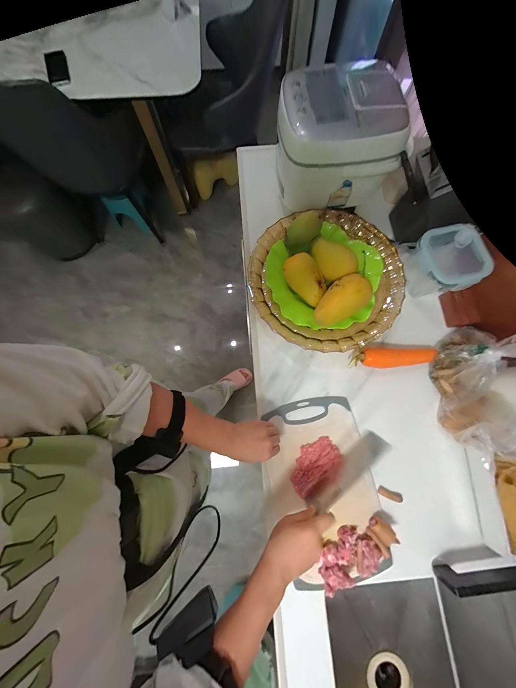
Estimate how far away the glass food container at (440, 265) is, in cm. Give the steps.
Endpoints: (404, 271), (490, 253)
Actual span ≈ 20.4 cm
Apparent span = √((490 − 404)² + (271 − 253)²) = 88 px
Focal length ≈ 230 px
Depth = focal length × actual span / apparent span = 230 × 20.4 / 88 = 53.3 cm
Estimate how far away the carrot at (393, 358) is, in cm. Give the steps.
Endpoints: (350, 357), (434, 357)
Actual span ≈ 19.2 cm
Apparent span = 434 − 350 = 84 px
Depth = focal length × actual span / apparent span = 230 × 19.2 / 84 = 52.6 cm
